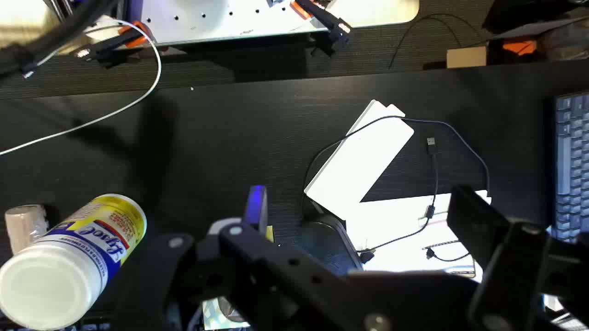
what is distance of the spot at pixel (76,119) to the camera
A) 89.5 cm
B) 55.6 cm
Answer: B)
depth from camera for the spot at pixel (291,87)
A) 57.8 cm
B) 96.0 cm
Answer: A)
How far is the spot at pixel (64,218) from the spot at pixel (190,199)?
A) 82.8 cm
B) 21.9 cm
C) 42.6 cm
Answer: B)
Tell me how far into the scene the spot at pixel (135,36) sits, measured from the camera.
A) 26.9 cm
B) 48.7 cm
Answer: B)
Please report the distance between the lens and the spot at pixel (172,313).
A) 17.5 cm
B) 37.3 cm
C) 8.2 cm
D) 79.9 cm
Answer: C)
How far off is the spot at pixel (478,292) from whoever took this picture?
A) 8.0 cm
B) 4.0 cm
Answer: A)
